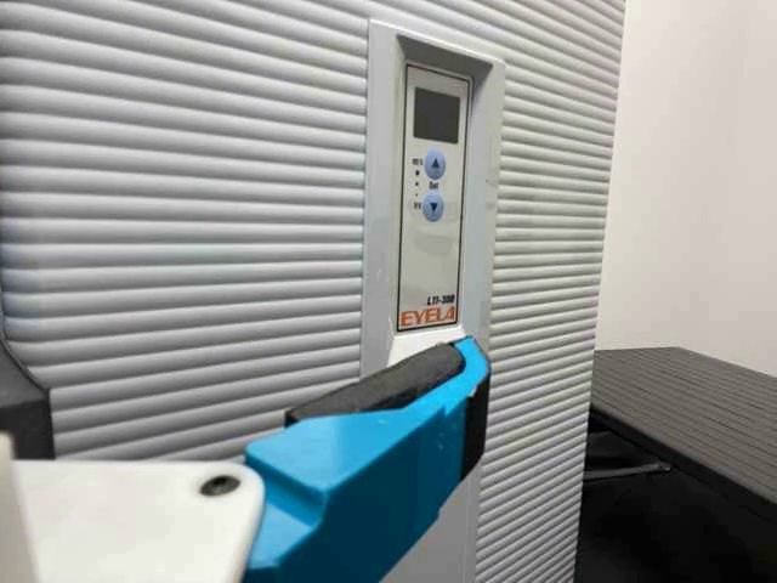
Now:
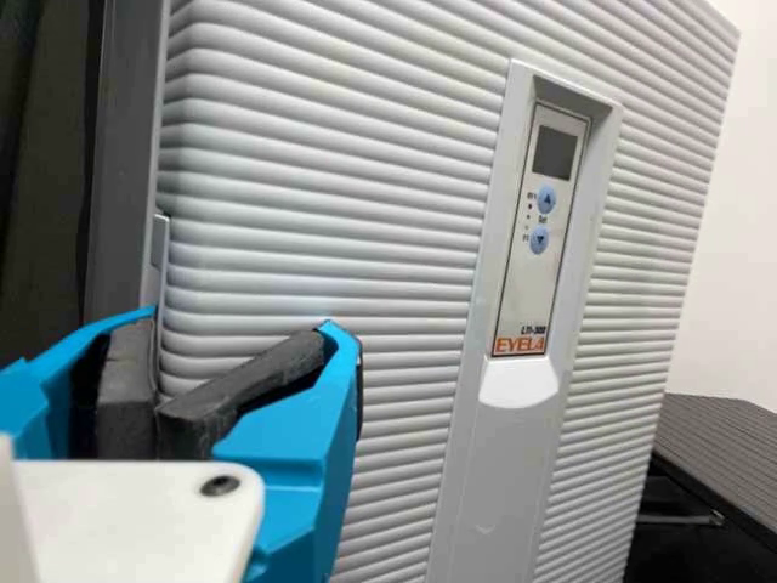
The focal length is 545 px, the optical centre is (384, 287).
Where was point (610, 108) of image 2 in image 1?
[490, 66]
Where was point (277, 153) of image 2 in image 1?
[108, 138]
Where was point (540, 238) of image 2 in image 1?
[434, 205]
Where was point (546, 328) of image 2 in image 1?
[455, 296]
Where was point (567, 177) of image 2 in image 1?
[455, 140]
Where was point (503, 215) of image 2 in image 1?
[387, 184]
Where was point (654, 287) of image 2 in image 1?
[568, 244]
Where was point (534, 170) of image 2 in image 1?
[416, 135]
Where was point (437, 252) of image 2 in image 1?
[317, 228]
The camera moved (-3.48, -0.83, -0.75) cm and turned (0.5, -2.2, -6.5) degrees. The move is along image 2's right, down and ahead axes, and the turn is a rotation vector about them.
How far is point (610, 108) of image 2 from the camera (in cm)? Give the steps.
Match in image 1: (490, 66)
Lens distortion: small
With the camera's turn undone = (490, 66) rotated by (-0.5, 2.2, 6.5) degrees = (536, 84)
Disparity in x = 536 - 610 = -74 px
Pixels from centre = 536 - 384 = 152 px
Depth = (focal length * move right - pixels from centre * move ahead) / disparity = (545 * (-3.48) - 152 * (-0.75)) / (-74) = (-1896.6 - (-114)) / (-74) = -1782.6 / (-74) = 24.1 cm
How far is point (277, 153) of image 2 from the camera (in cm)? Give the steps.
Match in image 1: (108, 138)
Lens distortion: small
With the camera's turn undone = (108, 138) rotated by (-0.5, 2.2, 6.5) degrees = (152, 117)
Disparity in x = 152 - 277 = -125 px
Pixels from centre = 152 - 384 = -232 px
Depth = (focal length * move right - pixels from centre * move ahead) / disparity = (545 * (-3.48) - (-232) * (-0.75)) / (-125) = (-1896.6 - 174) / (-125) = -2070.6 / (-125) = 16.6 cm
